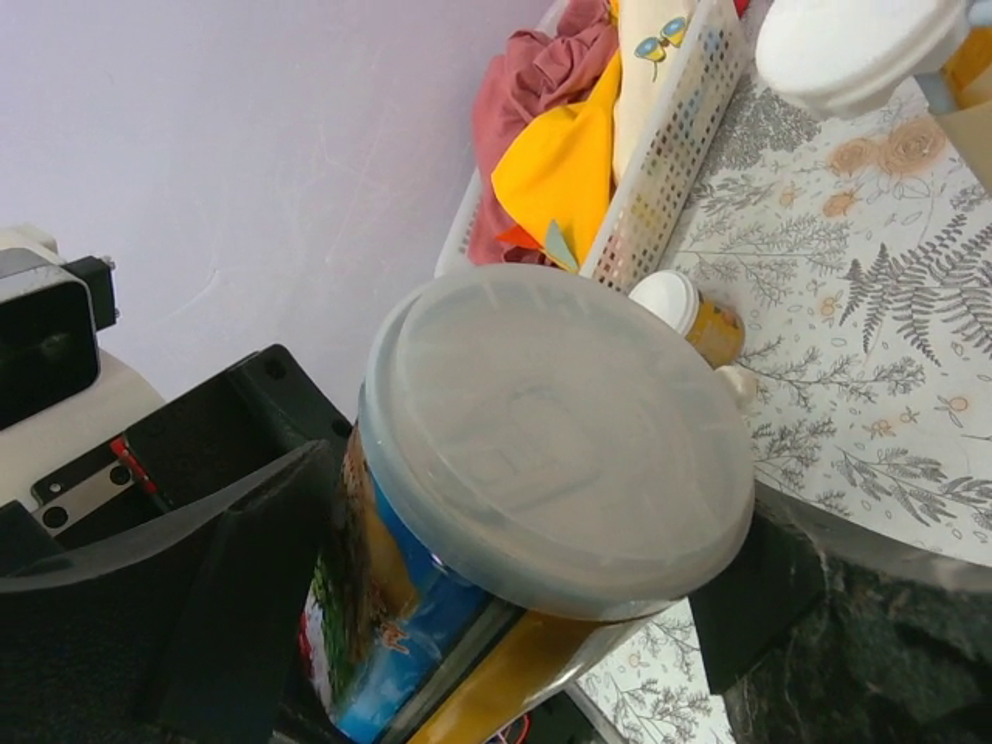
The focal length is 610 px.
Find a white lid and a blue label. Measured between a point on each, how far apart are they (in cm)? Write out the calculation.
White lid: pixel (552, 440), depth ~ 8.6 cm
Blue label: pixel (414, 642), depth ~ 9.7 cm
Difference across the image ~ 4.0 cm
Depth difference = 9.7 - 8.6 = 1.1 cm
Distance = sqrt(difference across the image**2 + depth difference**2) = sqrt(4.0**2 + 1.1**2) = 4.1 cm
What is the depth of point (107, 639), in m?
0.067
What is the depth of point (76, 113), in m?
0.516
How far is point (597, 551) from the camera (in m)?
0.077
